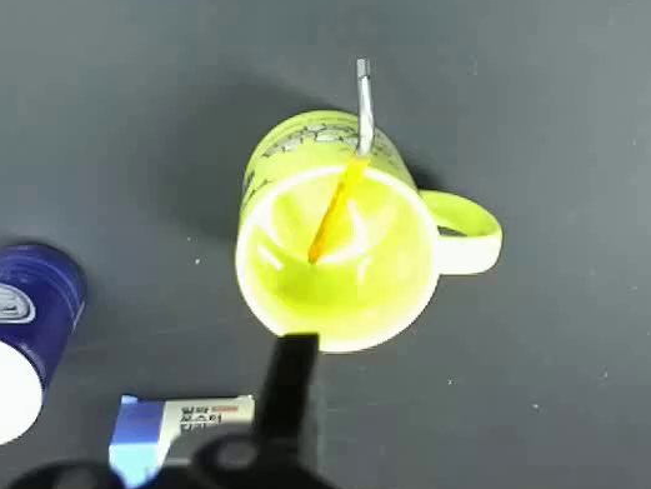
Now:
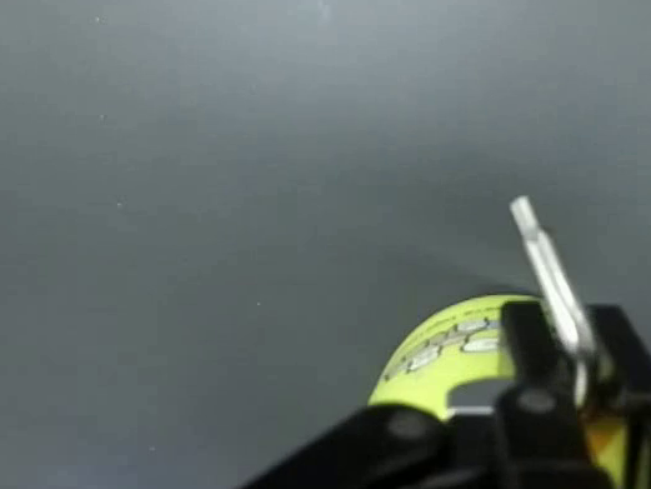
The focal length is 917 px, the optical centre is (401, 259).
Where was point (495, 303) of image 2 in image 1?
[327, 114]
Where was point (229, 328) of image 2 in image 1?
[152, 122]
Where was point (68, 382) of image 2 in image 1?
[34, 153]
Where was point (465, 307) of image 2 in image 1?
[308, 116]
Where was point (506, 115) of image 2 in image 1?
out of view
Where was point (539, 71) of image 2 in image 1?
out of view
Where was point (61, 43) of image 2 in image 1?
out of view
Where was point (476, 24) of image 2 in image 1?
out of view
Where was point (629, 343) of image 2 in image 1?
on the gripper
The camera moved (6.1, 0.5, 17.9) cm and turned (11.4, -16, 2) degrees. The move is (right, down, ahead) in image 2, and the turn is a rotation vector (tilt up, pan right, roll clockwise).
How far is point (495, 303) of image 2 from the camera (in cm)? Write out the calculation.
In image 1: (327, 114)
Lens distortion: small
Without the rotation = (327, 114) rotated by (-11.4, 16, -2) degrees = (584, 296)
Shift in x = 584 - 495 = 89 px
Pixels from centre = 584 - 401 = 183 px
Depth = (focal length × move right - pixels from centre × move ahead) / shift = (917 × 6.1 - 183 × 17.9) / 89 = (5593.7 - 3275.7) / 89 = 2318 / 89 = 26.0 cm
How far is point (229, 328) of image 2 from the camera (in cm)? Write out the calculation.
In image 1: (152, 122)
Lens distortion: small
Without the rotation = (152, 122) rotated by (-11.4, 16, -2) degrees = (414, 312)
Shift in x = 414 - 229 = 185 px
Pixels from centre = 414 - 401 = 13 px
Depth = (focal length × move right - pixels from centre × move ahead) / shift = (917 × 6.1 - 13 × 17.9) / 185 = (5593.7 - 232.7) / 185 = 5361 / 185 = 29.0 cm
